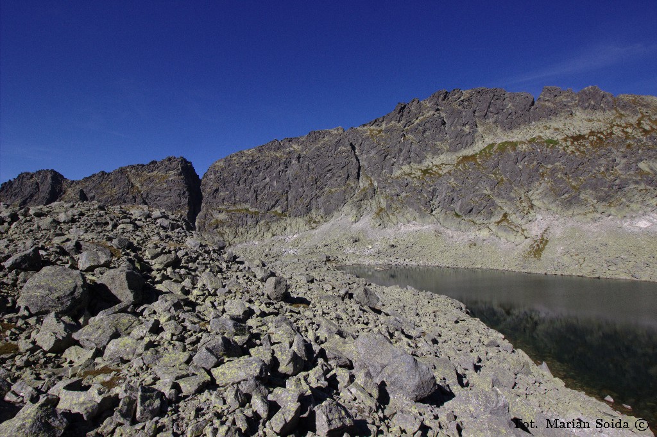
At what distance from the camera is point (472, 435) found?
38.0 ft

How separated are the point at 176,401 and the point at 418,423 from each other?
7.65 metres

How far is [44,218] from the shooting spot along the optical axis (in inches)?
724

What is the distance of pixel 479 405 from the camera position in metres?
13.4

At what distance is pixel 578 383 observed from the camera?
70.7 ft

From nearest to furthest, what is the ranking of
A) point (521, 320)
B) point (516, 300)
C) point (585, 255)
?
point (521, 320) → point (516, 300) → point (585, 255)

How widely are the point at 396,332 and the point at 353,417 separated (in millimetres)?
10259

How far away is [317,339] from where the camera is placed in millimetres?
14359

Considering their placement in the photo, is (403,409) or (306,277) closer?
(403,409)

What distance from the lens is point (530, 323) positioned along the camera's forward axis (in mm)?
35625

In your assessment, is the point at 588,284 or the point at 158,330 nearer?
the point at 158,330

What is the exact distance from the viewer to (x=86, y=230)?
1809 centimetres

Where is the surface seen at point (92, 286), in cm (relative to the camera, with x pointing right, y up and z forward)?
(-1011, -292, 1324)

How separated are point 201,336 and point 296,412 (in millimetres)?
4952

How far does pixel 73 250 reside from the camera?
15.2m

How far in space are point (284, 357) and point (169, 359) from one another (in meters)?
3.71

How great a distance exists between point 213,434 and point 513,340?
101 feet

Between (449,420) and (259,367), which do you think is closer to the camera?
(259,367)

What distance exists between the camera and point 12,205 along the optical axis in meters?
20.4

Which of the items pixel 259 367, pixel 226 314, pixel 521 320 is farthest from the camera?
pixel 521 320

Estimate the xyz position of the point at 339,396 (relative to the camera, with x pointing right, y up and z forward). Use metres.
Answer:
(0.39, -6.17, 10.73)

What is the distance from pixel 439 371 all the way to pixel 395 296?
937 inches

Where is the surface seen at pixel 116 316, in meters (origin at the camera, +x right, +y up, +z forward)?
(-8.01, -3.72, 11.70)
